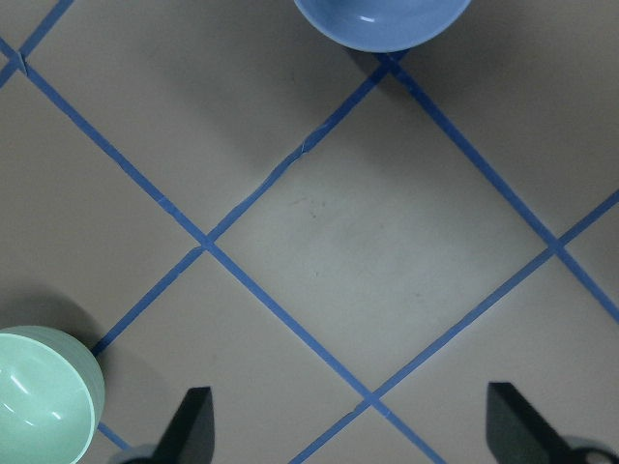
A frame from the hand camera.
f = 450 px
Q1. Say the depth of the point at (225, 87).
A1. around 40.4 centimeters

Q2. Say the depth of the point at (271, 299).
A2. around 44.7 centimeters

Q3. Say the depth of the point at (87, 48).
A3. around 40.0 centimeters

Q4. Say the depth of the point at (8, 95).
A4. around 40.9 centimeters

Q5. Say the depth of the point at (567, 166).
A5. around 41.6 centimeters

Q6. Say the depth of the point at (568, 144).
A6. around 41.1 centimeters

